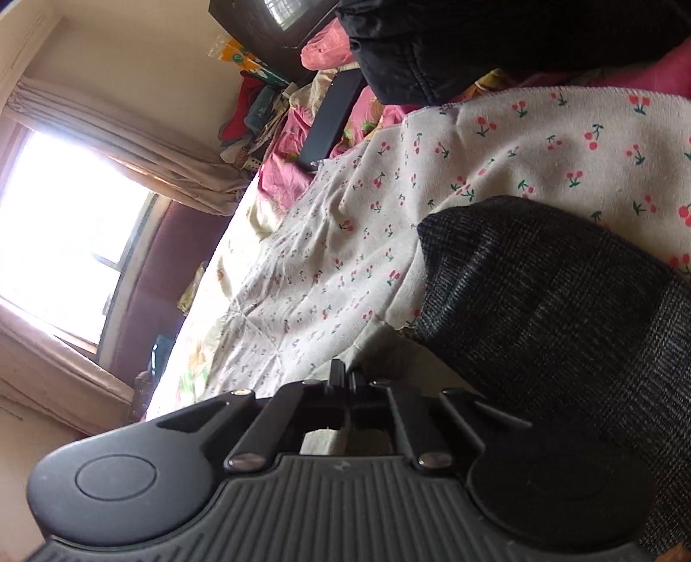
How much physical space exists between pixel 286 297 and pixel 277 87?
129.5 centimetres

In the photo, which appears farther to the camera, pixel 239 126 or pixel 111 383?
pixel 111 383

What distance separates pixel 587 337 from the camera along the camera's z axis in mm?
111

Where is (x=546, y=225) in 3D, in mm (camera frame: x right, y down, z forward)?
(98, -31, 129)

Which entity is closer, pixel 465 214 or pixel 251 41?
pixel 465 214

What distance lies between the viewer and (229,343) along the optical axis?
54.5cm

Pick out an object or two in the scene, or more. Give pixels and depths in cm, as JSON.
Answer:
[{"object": "folded dark grey garment", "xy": [539, 302], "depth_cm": 12.8}, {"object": "black jacket", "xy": [432, 52], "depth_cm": 15.4}]

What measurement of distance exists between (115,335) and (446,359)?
7.928ft

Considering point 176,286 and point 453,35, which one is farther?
point 176,286

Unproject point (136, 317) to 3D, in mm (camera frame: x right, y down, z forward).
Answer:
(-1383, 182, 1853)

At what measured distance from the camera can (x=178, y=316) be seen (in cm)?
192.1

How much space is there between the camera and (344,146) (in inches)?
19.94

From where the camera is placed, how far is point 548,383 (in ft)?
0.395

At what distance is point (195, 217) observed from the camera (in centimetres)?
183.4

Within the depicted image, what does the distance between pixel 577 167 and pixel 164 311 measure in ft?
7.209

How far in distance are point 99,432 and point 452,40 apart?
110.14 inches

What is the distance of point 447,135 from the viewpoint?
212mm

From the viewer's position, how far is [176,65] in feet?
4.854
